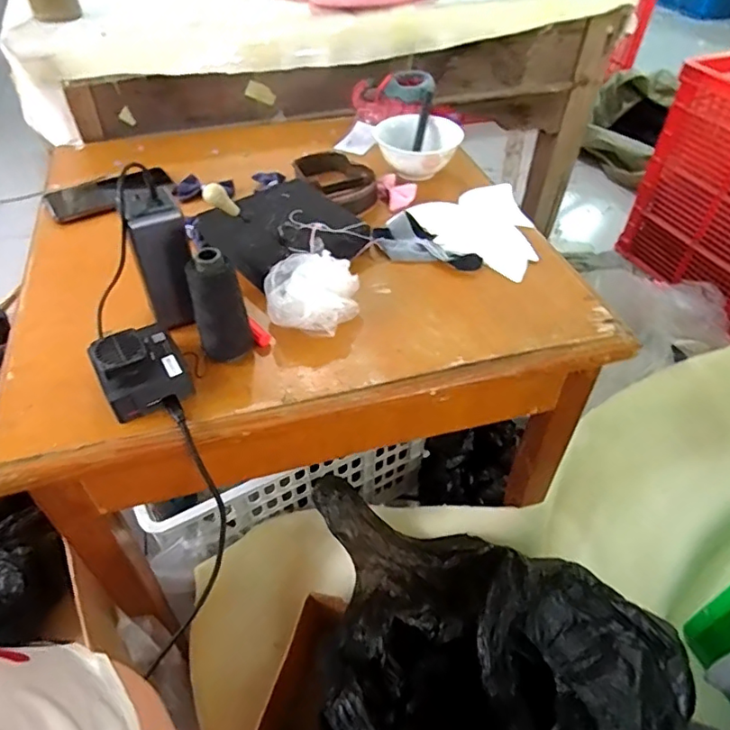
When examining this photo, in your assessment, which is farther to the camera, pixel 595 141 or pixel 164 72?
pixel 595 141

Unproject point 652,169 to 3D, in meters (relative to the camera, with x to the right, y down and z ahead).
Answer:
(0.812, -0.552, 1.548)

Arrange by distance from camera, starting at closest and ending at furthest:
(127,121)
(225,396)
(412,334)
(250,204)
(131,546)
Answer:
(225,396), (412,334), (250,204), (131,546), (127,121)

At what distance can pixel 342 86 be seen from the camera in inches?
38.52

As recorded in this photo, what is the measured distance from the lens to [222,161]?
0.832 meters

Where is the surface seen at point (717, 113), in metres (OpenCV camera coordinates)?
(0.866, -0.618, 1.344)

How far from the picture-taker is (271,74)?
2.953 feet

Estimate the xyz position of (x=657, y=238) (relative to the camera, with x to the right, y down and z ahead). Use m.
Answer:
(0.843, -0.365, 1.579)

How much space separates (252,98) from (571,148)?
72.9 cm

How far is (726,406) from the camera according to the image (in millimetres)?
1219

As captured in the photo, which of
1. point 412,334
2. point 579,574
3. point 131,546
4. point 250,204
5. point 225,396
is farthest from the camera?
point 579,574

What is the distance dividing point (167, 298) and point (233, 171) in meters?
0.356

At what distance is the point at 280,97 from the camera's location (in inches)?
37.71

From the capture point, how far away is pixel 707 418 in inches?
47.73

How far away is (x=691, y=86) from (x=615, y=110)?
0.863 meters

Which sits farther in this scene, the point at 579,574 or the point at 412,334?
the point at 579,574

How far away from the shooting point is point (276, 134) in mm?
914

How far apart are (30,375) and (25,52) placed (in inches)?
20.49

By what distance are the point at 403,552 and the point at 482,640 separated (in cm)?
18.2

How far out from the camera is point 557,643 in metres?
0.725

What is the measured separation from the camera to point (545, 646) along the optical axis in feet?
2.363

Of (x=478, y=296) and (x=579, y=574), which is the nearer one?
(x=478, y=296)

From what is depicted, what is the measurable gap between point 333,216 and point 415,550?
1.640 ft
